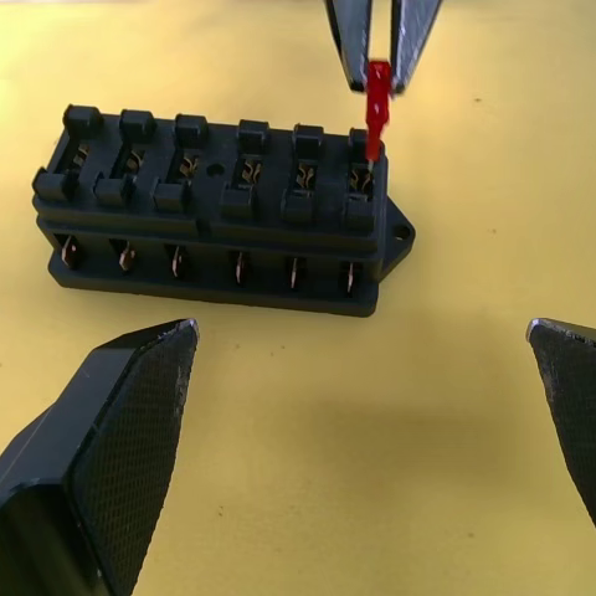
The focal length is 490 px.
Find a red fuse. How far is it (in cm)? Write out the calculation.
Location: (378, 108)
Edge pixels: (375, 161), (379, 60)
Size in pixels = √((379 − 375)² + (161 − 60)²) = 101 px
Real size ≈ 2.4 cm
Depth = focal length × real size ÷ size in pixels = 490 × 2.4 ÷ 101 = 11.6 cm
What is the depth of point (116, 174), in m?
0.139
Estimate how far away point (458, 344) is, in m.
0.145
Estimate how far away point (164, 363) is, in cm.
8.4
